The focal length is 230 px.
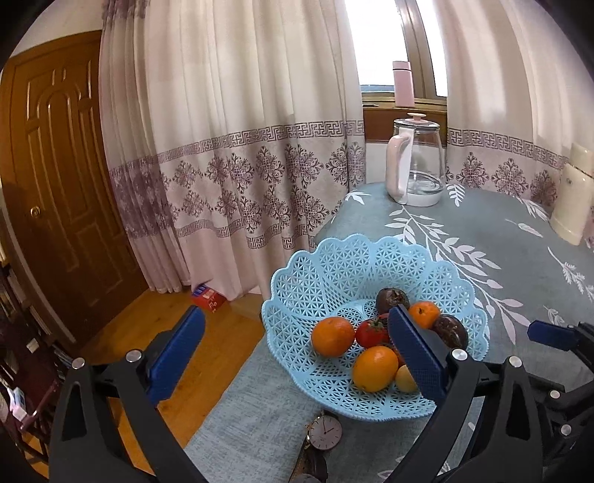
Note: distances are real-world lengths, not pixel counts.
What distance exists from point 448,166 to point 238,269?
100.4 centimetres

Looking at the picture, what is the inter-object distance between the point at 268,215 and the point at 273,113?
380mm

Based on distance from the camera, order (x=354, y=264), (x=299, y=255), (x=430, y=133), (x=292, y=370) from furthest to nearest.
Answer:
(x=430, y=133), (x=354, y=264), (x=299, y=255), (x=292, y=370)

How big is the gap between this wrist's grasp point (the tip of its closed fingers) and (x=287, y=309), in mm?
88

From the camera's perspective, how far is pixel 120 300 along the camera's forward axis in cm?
127.0

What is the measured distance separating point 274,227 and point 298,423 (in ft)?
2.521

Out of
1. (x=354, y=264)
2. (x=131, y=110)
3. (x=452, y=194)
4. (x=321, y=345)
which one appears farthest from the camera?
(x=131, y=110)

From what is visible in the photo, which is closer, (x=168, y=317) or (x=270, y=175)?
(x=270, y=175)

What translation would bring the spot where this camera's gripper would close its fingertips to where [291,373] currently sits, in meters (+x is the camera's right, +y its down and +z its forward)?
(-0.002, 0.057, 0.012)

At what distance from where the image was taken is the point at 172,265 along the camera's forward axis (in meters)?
1.309

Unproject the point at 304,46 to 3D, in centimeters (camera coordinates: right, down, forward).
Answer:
(2.9, -59.0, 49.6)

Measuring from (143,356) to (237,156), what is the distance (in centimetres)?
75.8

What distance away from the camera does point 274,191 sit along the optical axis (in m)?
0.777

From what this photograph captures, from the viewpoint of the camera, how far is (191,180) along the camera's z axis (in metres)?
0.998

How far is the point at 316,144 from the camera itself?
0.657m

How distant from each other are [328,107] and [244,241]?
0.709 meters

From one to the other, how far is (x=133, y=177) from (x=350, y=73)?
1.157 m

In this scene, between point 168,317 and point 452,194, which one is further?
point 168,317

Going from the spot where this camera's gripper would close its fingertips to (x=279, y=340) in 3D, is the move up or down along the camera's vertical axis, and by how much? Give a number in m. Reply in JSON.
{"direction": "down", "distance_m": 0.045}

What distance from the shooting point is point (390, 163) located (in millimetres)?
399

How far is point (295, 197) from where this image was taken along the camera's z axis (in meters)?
0.803

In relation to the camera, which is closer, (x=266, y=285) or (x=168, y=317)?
(x=266, y=285)

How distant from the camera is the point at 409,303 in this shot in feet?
0.732

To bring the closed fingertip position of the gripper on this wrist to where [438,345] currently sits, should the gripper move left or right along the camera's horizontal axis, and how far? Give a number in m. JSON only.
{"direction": "right", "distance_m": 0.057}

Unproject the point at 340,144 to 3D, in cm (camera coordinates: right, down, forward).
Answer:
(13.8, -29.5, 62.7)

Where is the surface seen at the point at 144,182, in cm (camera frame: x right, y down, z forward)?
(-84.1, -34.1, 104.4)

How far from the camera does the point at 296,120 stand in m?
0.638
